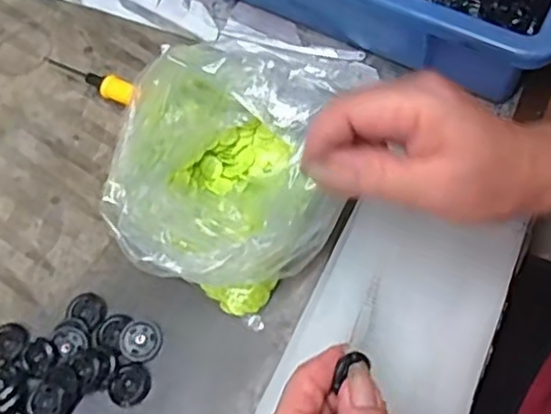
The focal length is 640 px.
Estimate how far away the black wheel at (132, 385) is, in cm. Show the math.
Endpoints: (129, 364), (129, 408)
Physical span ≈ 2.2 cm
Span in the image = 408 - 364 = 44 px
Depth = focal length · physical span / span in the image = 640 · 2.2 / 44 = 32.0 cm
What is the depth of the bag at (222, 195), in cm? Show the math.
Endpoints: (311, 48), (234, 316)
Physical span ≈ 15.3 cm
Span in the image = √((311 - 234)² + (316 - 48)²) = 279 px
Depth = focal length · physical span / span in the image = 640 · 15.3 / 279 = 35.1 cm
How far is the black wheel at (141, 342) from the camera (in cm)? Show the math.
Endpoints: (118, 341), (162, 341)
Physical span ≈ 2.3 cm
Span in the image = 162 - 118 = 44 px
Depth = focal length · physical span / span in the image = 640 · 2.3 / 44 = 33.5 cm
